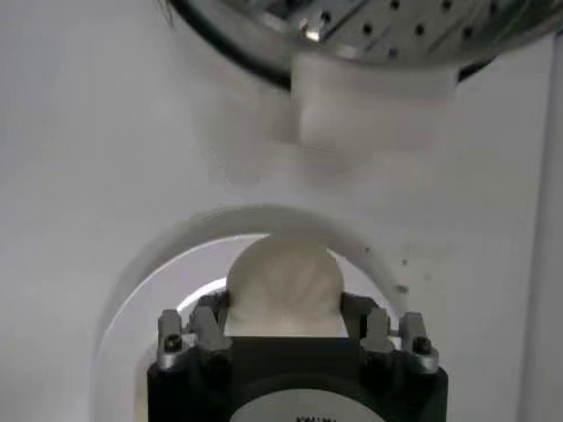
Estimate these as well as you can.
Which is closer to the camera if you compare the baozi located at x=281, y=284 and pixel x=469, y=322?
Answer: the baozi located at x=281, y=284
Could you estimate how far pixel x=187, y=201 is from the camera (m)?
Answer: approx. 0.370 meters
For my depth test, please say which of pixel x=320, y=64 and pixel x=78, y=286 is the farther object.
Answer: pixel x=78, y=286
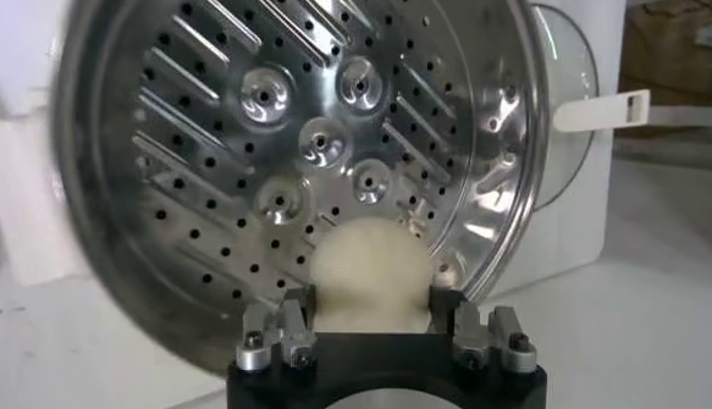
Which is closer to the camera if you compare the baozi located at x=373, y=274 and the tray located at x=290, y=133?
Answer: the baozi
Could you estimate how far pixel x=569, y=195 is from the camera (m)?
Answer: approx. 0.642 meters
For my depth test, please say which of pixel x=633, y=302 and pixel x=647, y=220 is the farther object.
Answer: pixel x=647, y=220
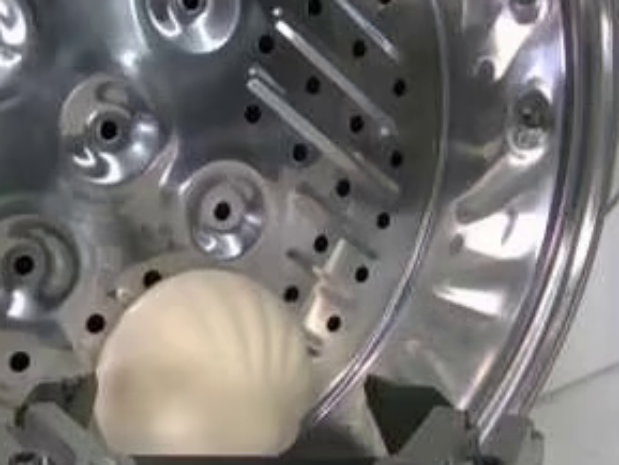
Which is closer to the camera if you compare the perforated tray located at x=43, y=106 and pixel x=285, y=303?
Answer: the perforated tray located at x=43, y=106
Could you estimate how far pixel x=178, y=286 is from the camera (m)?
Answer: approx. 0.237 meters
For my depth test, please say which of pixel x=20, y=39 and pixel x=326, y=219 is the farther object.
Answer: pixel x=326, y=219
